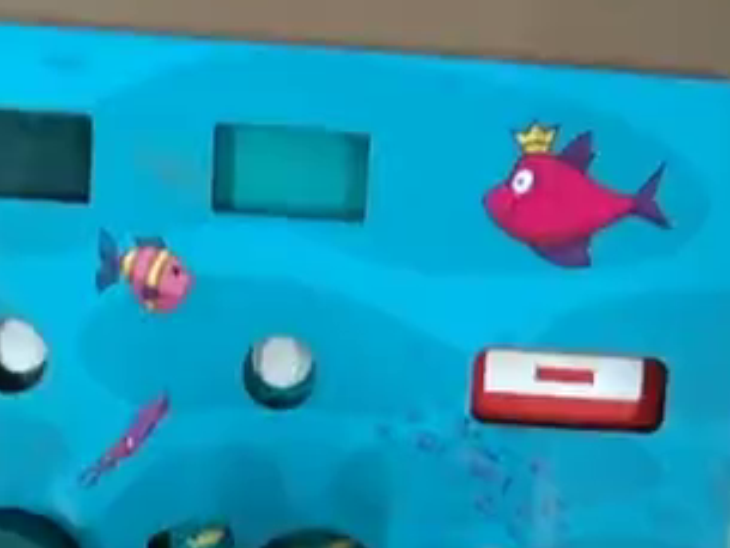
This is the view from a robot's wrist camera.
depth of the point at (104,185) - 154 mm.
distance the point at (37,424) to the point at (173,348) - 27 mm.
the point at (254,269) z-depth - 155 mm.
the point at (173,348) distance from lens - 156 mm.
